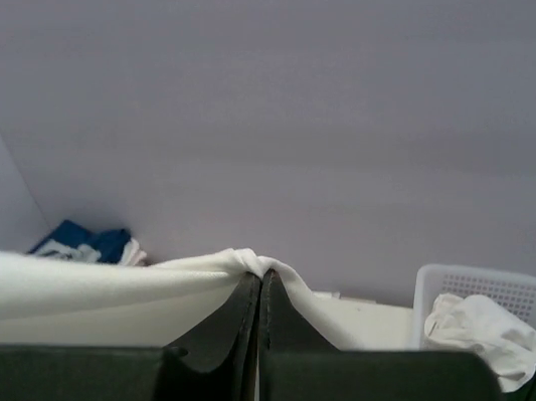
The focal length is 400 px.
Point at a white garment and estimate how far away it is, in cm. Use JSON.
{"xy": [473, 324], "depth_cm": 64.0}
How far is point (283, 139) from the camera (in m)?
0.702
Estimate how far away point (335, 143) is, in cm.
67.8
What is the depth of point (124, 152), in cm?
82.1
